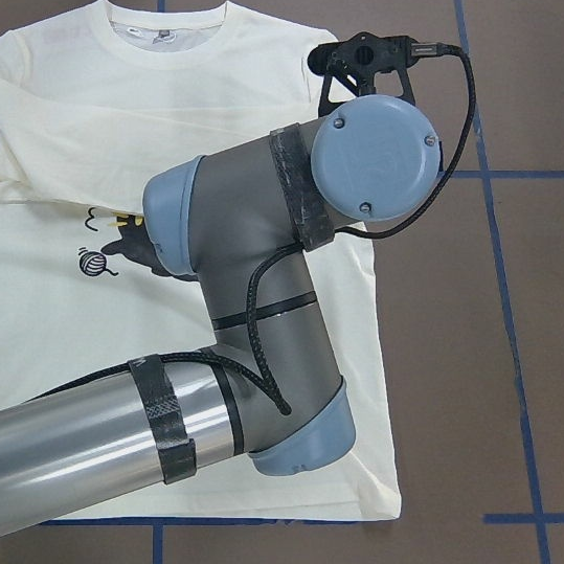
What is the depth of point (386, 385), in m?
0.807
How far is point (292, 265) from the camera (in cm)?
47.9
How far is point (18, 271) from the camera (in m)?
0.851
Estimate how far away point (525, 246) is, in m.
0.866
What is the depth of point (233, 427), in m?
0.464
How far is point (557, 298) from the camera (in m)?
0.852
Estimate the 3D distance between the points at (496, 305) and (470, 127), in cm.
24.0
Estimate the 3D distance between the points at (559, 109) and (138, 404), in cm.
75.8
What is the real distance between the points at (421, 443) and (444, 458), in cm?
2.9
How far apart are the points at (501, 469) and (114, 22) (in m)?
0.717
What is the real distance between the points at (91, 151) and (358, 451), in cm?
46.7
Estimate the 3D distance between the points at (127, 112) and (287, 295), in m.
0.517
